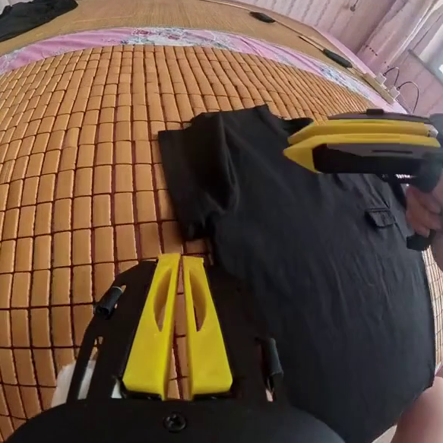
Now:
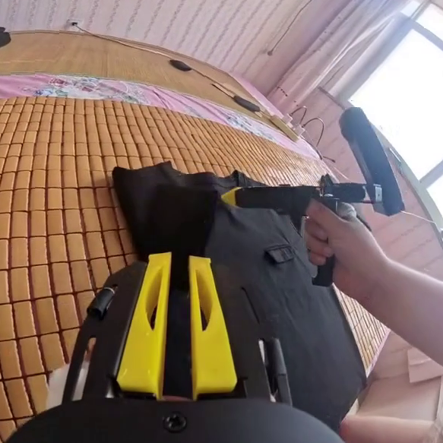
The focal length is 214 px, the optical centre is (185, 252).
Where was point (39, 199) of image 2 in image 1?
[142, 129]
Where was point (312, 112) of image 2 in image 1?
[405, 75]
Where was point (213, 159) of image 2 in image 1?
[314, 107]
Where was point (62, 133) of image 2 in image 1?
[157, 74]
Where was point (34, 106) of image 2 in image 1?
[123, 53]
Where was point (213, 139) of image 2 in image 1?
[310, 88]
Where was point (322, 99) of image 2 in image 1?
[413, 63]
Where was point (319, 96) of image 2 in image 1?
[410, 59]
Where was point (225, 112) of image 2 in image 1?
[317, 64]
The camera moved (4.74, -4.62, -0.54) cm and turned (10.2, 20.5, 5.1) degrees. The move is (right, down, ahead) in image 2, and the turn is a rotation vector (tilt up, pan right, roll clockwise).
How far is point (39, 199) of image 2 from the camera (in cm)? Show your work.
In image 1: (142, 129)
Lens distortion: too large to triangulate
Depth by eye ≈ 30.5 cm
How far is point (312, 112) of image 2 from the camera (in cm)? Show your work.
In image 1: (405, 75)
Lens distortion: too large to triangulate
Depth by eye ≈ 183.7 cm
